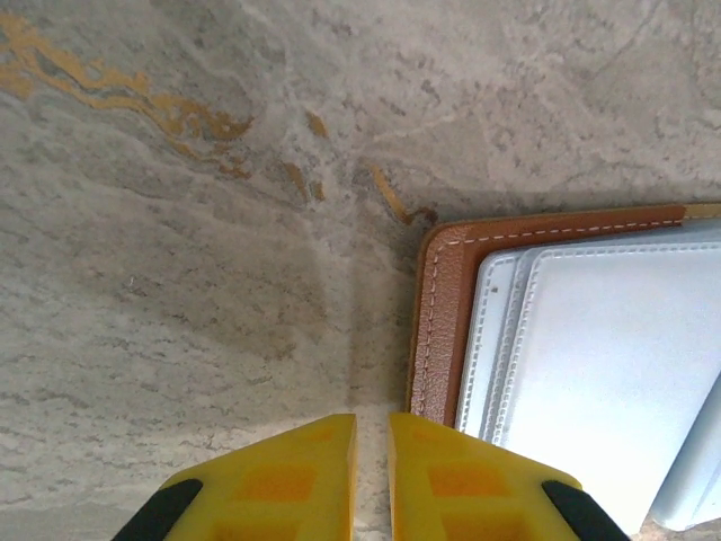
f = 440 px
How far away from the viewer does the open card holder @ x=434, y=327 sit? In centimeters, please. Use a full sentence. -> Along the camera's viewing axis, the open card holder @ x=434, y=327 is 8.7 centimeters out.
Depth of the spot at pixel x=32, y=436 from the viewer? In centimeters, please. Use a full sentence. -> The range from the camera to the spot at pixel x=32, y=436 is 8.8 centimeters.
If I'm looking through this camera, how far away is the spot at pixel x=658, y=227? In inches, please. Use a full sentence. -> The spot at pixel x=658, y=227 lies at roughly 3.5 inches from the camera.
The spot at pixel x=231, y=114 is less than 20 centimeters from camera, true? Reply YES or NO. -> YES
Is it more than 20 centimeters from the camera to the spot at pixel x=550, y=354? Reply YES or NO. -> NO
